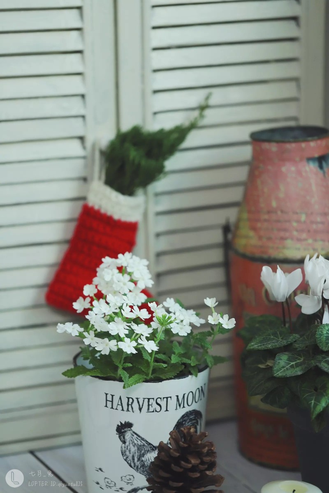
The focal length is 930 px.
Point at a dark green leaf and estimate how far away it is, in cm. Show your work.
Location: (292, 364)
Endpoints: (273, 367), (313, 359)
Size in the image = sqrt((313 - 273)**2 + (367 - 359)**2) = 41 px
Actual size ~ 3.8 cm
Depth = focal length * actual size / size in the image = 930 * 3.8 / 41 = 86.2 cm
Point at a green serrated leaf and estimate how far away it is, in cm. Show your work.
Location: (272, 339)
Endpoints: (246, 346), (297, 334)
Size in the image = sqrt((297 - 246)**2 + (346 - 334)**2) = 52 px
Actual size ~ 4.9 cm
Depth = focal length * actual size / size in the image = 930 * 4.9 / 52 = 87.6 cm
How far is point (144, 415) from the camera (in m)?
0.875
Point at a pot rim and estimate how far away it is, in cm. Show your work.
Location: (145, 381)
Endpoints: (73, 365), (208, 369)
Size in the image = sqrt((208 - 73)**2 + (369 - 365)**2) = 135 px
Actual size ~ 13.2 cm
Depth = focal length * actual size / size in the image = 930 * 13.2 / 135 = 90.9 cm
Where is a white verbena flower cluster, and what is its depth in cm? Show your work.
Location: (130, 312)
Endpoints: (73, 303), (235, 321)
Size in the image = sqrt((235 - 73)**2 + (321 - 303)**2) = 163 px
Actual size ~ 15.4 cm
Depth = focal length * actual size / size in the image = 930 * 15.4 / 163 = 87.9 cm
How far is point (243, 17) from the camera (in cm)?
103.0
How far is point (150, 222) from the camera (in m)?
1.042
